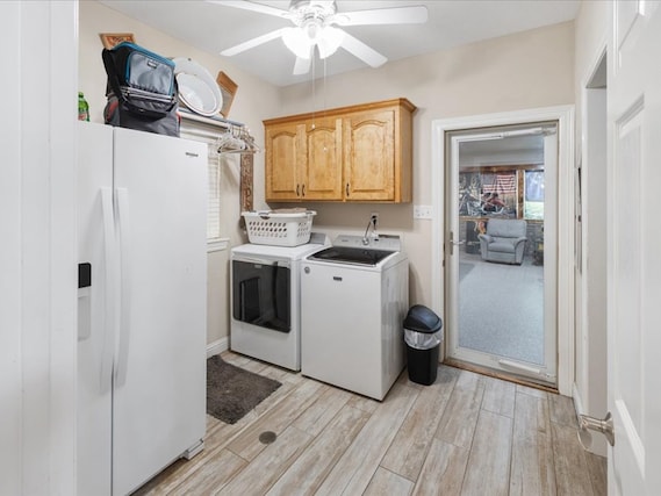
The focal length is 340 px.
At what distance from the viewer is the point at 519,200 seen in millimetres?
2706

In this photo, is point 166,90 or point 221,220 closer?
point 166,90

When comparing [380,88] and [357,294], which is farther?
[380,88]

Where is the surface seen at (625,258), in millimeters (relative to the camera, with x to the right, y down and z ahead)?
(529, 19, 645)

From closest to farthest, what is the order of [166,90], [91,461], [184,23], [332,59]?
[91,461] → [166,90] → [184,23] → [332,59]

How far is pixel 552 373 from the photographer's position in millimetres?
2644

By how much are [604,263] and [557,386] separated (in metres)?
1.17

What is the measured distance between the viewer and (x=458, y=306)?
302cm

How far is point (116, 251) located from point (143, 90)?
753mm

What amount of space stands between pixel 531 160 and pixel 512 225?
500 millimetres

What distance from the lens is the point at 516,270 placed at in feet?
9.28

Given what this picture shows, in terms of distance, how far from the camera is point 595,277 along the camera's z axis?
6.21ft

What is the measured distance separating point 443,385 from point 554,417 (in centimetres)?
69

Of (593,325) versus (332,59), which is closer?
(593,325)

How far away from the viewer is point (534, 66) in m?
2.55

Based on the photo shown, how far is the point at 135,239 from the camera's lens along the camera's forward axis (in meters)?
1.46

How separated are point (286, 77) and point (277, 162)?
85cm

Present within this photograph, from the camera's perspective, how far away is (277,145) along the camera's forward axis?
10.9 feet

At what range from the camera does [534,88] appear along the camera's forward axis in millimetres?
2555

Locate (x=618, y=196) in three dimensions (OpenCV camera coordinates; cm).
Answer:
(55, -10, 69)

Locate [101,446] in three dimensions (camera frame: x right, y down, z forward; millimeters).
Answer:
(-953, 825, 1388)

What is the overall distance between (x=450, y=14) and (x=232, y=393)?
9.87 ft

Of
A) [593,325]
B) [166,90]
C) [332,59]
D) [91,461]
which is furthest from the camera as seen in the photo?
[332,59]
